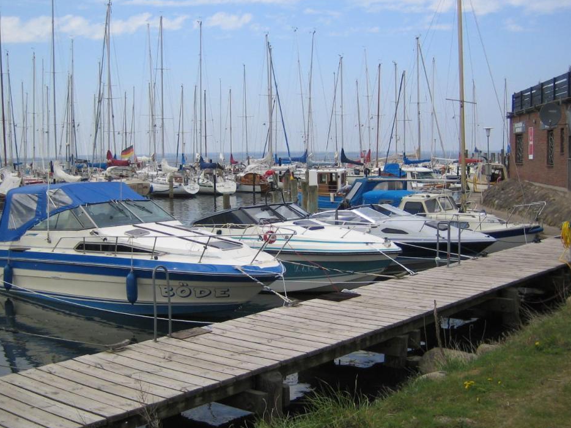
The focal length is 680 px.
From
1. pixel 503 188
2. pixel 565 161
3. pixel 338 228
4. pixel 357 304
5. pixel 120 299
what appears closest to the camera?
pixel 357 304

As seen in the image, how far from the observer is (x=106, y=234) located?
15.7 m

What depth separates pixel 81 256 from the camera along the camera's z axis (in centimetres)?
1546

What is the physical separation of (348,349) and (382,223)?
11.8 meters

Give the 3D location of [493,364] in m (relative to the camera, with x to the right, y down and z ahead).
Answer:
(2.45, 1.77, 8.10)

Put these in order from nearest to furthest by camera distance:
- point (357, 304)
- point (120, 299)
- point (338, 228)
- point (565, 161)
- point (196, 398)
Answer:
point (196, 398), point (357, 304), point (120, 299), point (338, 228), point (565, 161)

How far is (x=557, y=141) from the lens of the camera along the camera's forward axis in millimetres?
27453

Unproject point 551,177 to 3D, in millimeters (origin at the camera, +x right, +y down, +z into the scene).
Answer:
(10997, -1516, 28615)

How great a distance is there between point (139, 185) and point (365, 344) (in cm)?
4582

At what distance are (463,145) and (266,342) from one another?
21089mm

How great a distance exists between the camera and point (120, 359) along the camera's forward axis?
8.79 m

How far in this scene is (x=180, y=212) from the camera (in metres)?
45.3

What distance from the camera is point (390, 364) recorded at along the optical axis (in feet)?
36.0

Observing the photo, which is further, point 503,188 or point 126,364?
point 503,188

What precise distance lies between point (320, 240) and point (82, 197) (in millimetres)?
6142

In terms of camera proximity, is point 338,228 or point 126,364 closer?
point 126,364

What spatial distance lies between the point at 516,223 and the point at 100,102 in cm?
3892

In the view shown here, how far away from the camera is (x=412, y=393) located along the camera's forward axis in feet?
24.5

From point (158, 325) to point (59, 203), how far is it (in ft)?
14.1

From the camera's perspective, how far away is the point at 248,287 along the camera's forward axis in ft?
46.4

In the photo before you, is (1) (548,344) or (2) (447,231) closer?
(1) (548,344)

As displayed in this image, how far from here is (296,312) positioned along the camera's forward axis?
11529 mm

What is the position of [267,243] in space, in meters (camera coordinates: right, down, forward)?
(-0.43, 0.72, 16.38)
